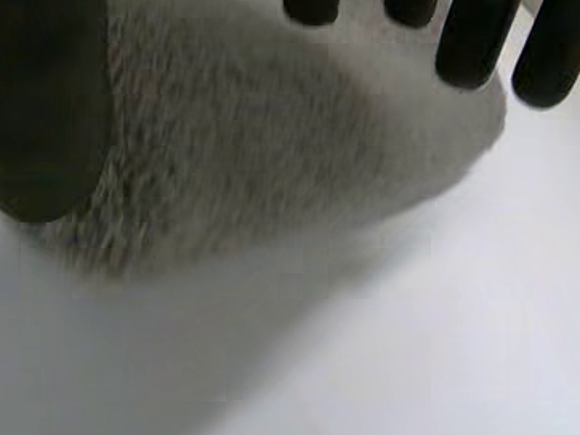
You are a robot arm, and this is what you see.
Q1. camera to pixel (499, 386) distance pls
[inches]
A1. about 8.3 in

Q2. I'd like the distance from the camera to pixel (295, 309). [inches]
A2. about 7.1 in

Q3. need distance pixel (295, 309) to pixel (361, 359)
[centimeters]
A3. about 2.4 cm

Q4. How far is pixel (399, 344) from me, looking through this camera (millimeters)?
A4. about 195 mm

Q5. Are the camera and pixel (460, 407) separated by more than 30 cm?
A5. no

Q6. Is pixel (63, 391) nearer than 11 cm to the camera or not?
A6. no

